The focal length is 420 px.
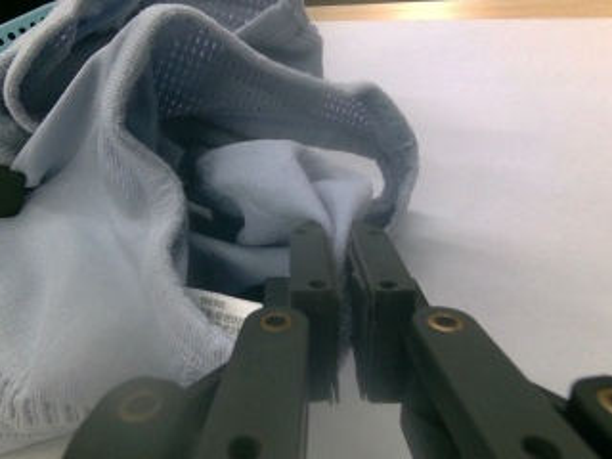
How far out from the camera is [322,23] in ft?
1.419

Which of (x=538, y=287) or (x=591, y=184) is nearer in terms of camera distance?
(x=538, y=287)

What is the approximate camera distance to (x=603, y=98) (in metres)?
0.235

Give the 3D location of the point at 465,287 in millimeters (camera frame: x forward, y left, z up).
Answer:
(173, -66, -24)

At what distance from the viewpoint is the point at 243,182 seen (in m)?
0.132

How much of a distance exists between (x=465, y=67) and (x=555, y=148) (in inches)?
4.28

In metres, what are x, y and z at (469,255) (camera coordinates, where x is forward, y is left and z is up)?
(0.183, -0.072, -0.011)

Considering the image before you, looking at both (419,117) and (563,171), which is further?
(419,117)

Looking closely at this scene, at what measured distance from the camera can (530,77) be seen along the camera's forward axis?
267 mm

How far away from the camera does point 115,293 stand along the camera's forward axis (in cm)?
12.7

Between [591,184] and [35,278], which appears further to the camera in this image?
[591,184]

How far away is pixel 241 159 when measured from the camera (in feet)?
0.448

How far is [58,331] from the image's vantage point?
0.125 metres

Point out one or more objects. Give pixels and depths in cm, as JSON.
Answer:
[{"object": "white label", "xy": [218, 310], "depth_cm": 10.6}]

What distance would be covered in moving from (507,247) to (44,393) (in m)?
0.179

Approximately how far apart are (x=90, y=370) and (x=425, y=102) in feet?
0.813

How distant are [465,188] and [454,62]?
14.1 cm

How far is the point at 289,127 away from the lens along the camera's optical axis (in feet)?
0.487
